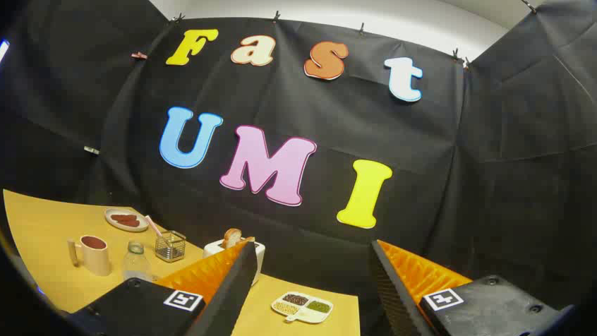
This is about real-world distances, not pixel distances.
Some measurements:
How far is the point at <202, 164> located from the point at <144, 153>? Roughly 39.4 centimeters
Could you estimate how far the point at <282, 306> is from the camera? Roughly 55.1 centimeters
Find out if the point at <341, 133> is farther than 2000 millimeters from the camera No
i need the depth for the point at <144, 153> Roughly 100.2 centimeters
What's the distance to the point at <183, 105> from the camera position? Roughly 102.5 centimeters
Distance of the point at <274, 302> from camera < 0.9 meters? Yes
